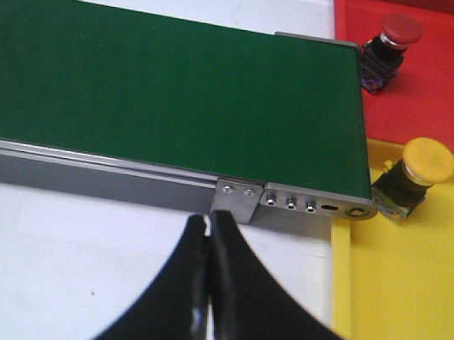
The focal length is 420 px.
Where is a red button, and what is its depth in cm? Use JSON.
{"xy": [401, 28], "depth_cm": 38.5}
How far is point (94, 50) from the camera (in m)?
0.345
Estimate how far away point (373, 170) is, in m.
0.386
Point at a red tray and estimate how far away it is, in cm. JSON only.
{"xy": [434, 100], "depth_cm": 44.4}
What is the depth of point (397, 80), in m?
0.455
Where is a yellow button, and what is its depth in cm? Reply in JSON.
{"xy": [428, 160], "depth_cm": 30.8}
